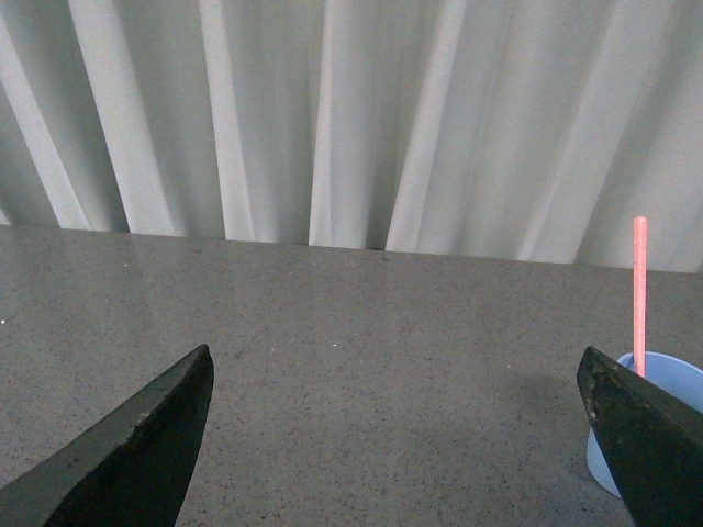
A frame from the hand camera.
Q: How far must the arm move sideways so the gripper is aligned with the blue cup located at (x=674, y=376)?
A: 24.5 centimetres to the right
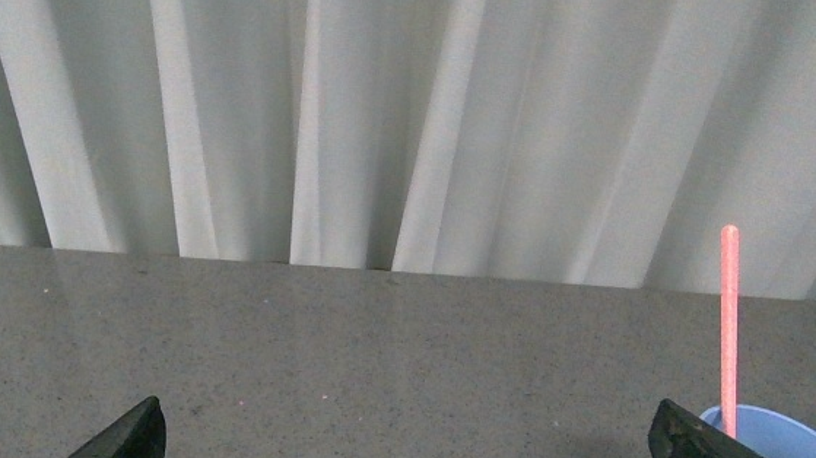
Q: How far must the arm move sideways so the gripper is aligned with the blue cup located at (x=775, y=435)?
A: 24.4 centimetres to the right
